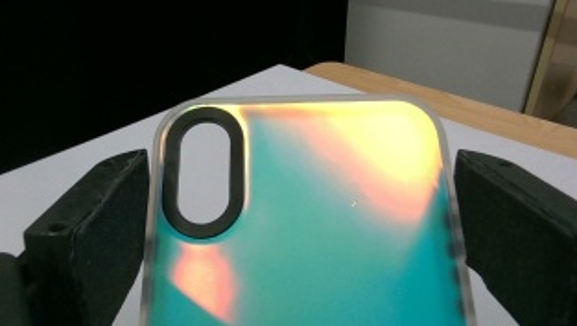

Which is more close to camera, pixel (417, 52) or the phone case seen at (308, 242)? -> the phone case seen at (308, 242)
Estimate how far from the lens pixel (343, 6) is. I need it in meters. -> around 1.376 m
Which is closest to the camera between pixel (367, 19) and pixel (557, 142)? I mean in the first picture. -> pixel (557, 142)
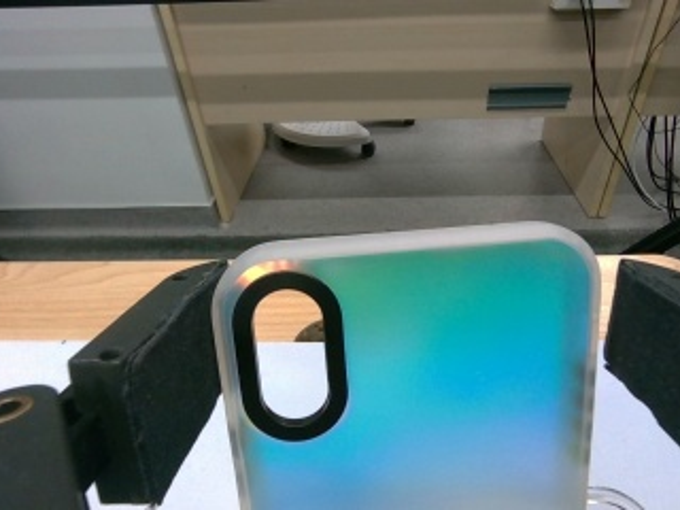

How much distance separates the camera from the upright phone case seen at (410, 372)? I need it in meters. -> around 0.082 m
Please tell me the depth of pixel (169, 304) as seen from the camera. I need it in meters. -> around 0.084 m
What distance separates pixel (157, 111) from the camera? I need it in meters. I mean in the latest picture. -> around 1.291 m
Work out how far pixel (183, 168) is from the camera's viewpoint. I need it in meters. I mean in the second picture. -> around 1.403 m
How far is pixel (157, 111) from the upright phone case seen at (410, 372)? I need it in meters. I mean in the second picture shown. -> around 1.370 m
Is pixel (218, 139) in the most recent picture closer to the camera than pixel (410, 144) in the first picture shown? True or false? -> false
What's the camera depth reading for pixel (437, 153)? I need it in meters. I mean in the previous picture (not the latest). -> around 0.097 m
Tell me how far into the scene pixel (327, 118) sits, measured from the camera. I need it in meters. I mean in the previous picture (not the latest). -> around 0.099 m
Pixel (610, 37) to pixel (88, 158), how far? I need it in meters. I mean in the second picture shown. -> around 1.447 m
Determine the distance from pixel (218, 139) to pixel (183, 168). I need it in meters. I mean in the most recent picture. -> around 0.135 m
